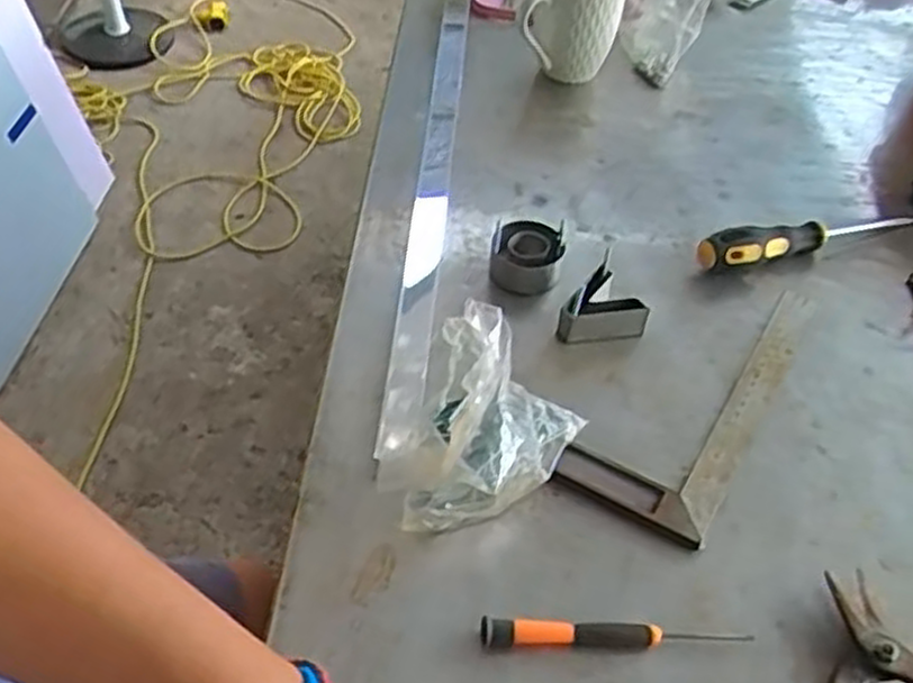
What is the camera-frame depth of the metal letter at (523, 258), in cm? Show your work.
Edge pixels: (489, 258), (563, 258)
Real size parallel to the image plane ≈ 5.6 cm
Size in the image = 563 − 489 = 74 px
Focal length ≈ 890 px
Depth = focal length × real size / size in the image = 890 × 5.6 / 74 = 67.4 cm
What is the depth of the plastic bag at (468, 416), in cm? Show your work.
Edge pixels: (403, 530), (564, 408)
Real size parallel to the image plane ≈ 12.0 cm
Size in the image = √((564 − 403)² + (530 − 408)²) = 202 px
Depth = focal length × real size / size in the image = 890 × 12.0 / 202 = 52.9 cm
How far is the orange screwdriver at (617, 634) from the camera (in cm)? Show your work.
Edge pixels: (479, 635), (754, 637)
Real size parallel to the image plane ≈ 14.9 cm
Size in the image = √((754 − 479)² + (637 − 635)²) = 275 px
Depth = focal length × real size / size in the image = 890 × 14.9 / 275 = 48.2 cm
